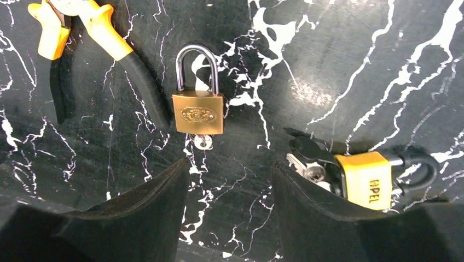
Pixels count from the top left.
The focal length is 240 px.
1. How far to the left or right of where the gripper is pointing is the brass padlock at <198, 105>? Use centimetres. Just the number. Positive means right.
-1.6
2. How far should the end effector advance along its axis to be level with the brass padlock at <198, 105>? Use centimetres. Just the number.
4.3
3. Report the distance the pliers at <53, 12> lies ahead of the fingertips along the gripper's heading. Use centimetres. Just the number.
7.0
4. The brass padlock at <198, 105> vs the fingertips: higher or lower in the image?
higher
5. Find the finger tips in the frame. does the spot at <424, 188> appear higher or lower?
lower
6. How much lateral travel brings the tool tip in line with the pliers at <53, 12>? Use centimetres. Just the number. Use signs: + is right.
-10.2
